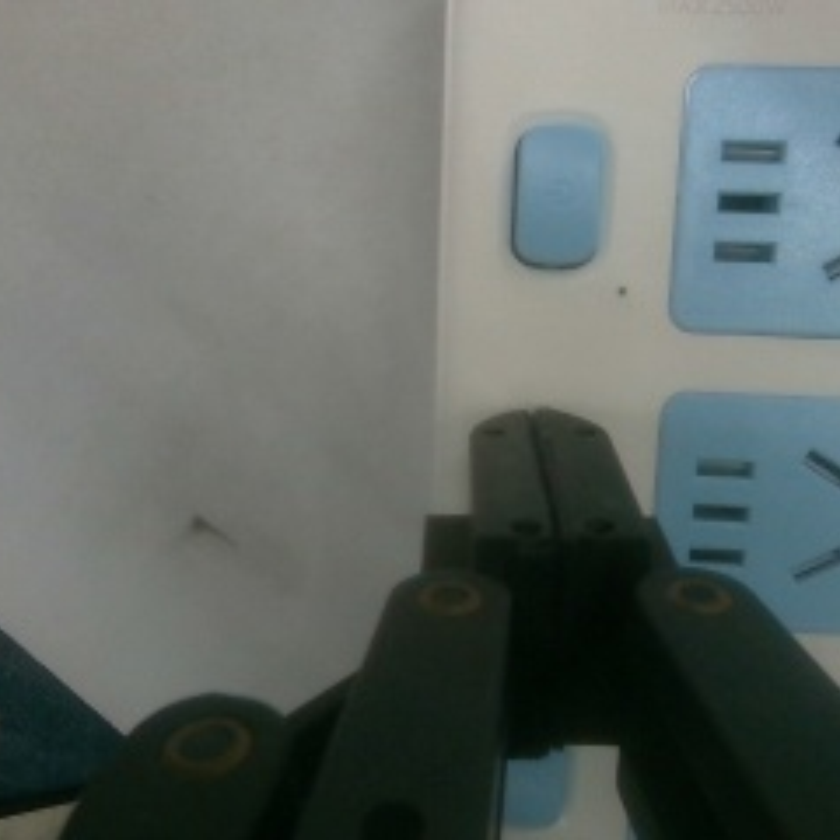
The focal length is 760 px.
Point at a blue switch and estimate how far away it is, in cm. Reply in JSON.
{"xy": [558, 194], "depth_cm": 10.0}
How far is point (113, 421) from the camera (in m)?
0.143
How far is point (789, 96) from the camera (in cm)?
9.7
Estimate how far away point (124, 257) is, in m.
0.137
